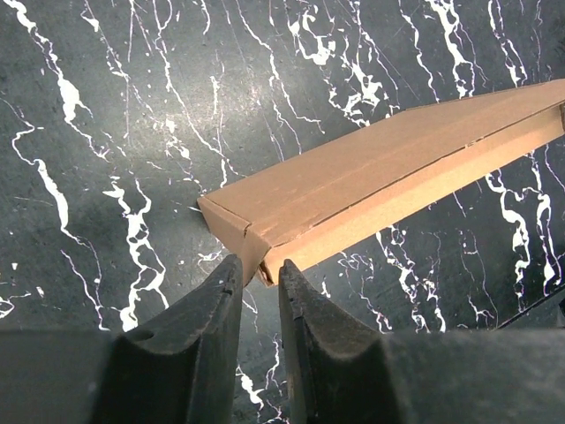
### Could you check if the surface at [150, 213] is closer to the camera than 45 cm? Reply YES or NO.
YES.

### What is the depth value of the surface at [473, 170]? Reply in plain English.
Somewhere near 20.1 cm.

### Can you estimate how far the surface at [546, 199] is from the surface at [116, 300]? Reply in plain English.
approx 43.2 cm

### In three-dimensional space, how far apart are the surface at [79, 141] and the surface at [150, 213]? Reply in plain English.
Somewhere around 6.8 cm.

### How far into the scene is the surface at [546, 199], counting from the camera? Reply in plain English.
Roughly 41.2 cm.

